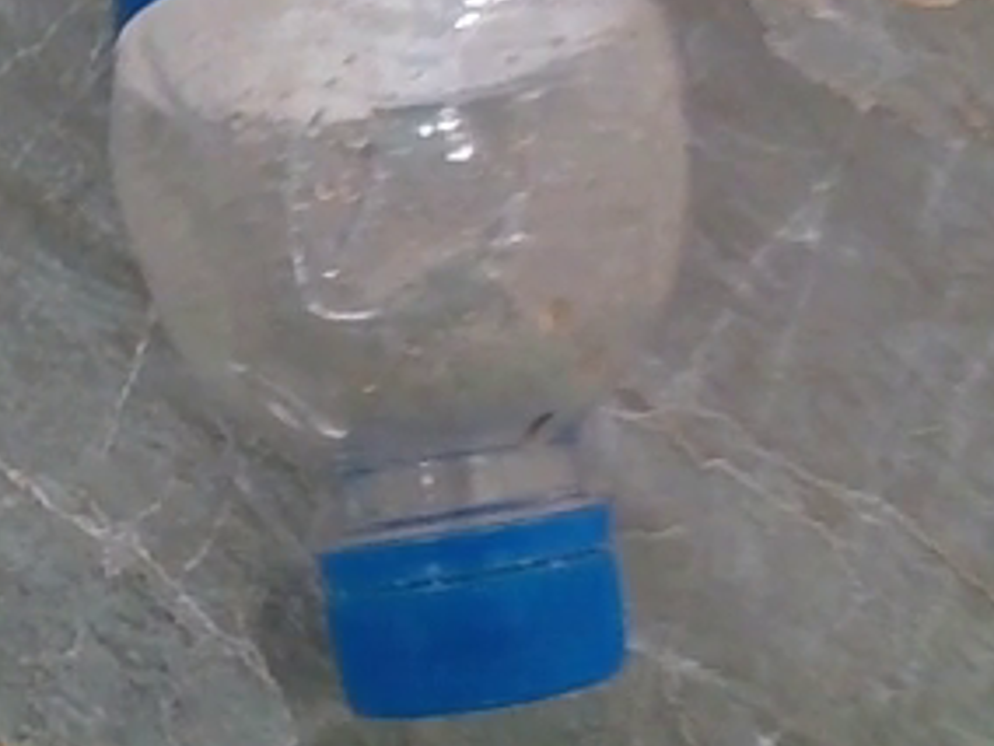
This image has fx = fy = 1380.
> Say whether the blue cap @ 491,614 appears up or down from the blue-capped bottle in the image.
down
> Is the blue cap @ 491,614 under 3 cm wide? Return a boolean.
true
